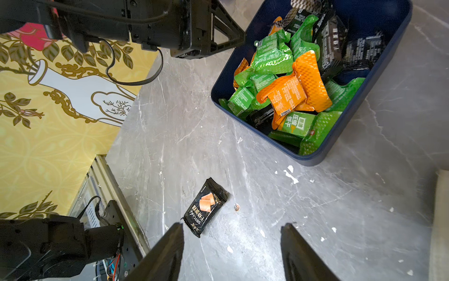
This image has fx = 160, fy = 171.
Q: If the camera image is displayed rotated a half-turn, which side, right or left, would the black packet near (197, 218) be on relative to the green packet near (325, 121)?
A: Right
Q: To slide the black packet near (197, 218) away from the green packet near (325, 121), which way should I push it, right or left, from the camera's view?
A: Left
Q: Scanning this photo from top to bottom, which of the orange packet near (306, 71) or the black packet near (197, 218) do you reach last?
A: The black packet
